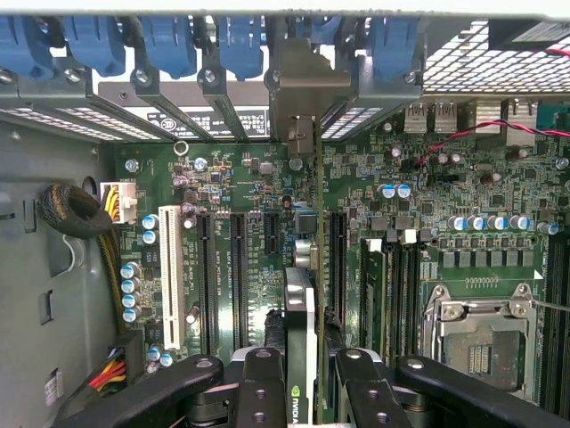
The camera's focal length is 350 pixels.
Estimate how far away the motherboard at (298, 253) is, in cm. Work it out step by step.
Physical size ≈ 28.0 cm
Opposite edges: (121, 242), (559, 270)
Size in the image = √((559 − 121)² + (270 − 242)²) = 439 px
Distance = focal length × physical size ÷ size in the image = 350 × 28.0 ÷ 439 = 22.3 cm
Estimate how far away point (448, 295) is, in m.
0.226
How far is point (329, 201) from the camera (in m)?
0.219
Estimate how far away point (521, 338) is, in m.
0.230
